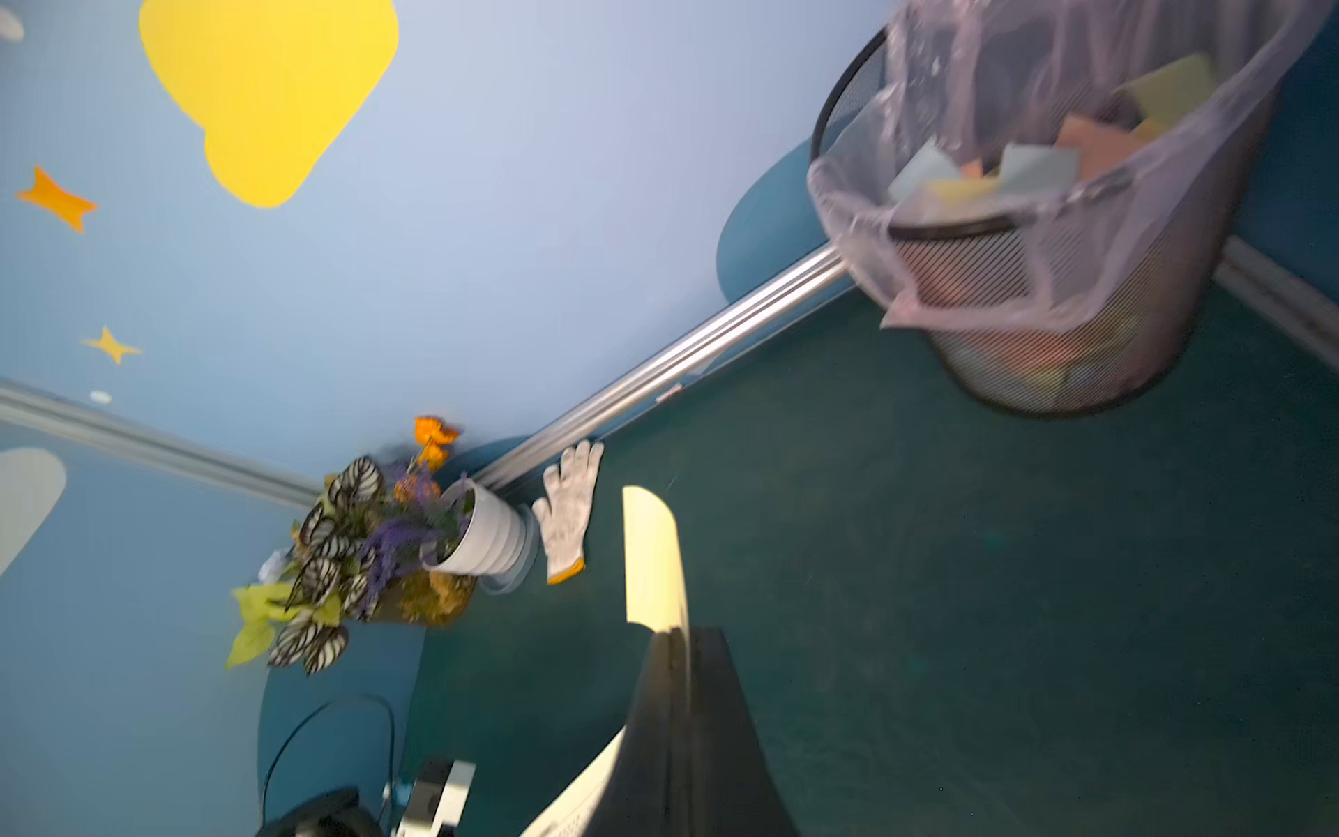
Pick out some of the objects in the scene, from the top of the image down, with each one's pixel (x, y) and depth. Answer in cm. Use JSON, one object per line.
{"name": "clear plastic bag", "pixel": [971, 79], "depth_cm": 35.6}
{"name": "mesh trash bin", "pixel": [1079, 300], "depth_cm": 24.3}
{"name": "white glove", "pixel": [563, 518], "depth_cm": 73.4}
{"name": "potted plant", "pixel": [376, 535], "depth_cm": 61.9}
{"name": "white flower pot", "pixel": [498, 544], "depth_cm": 71.5}

